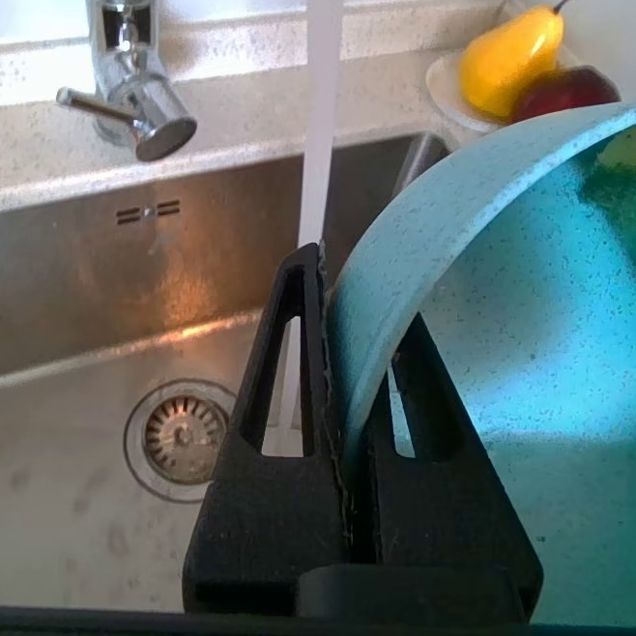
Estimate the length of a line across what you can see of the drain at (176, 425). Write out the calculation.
Physical span ≈ 10.6 cm
Endpoints: (154, 493), (192, 380)
Apparent span = √((192 − 154)² + (493 − 380)²) = 119 px
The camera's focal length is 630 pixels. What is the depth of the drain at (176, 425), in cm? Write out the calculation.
Distance from the camera = focal length × physical span ÷ apparent span = 630 × 10.6 ÷ 119 = 56.1 cm
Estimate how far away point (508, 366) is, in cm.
18.7
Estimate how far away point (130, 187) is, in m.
0.46
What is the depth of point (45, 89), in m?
0.47
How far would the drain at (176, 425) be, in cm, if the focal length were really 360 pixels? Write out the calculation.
Distance from the camera = focal length × physical span ÷ apparent span = 360 × 10.6 ÷ 119 = 32.1 cm
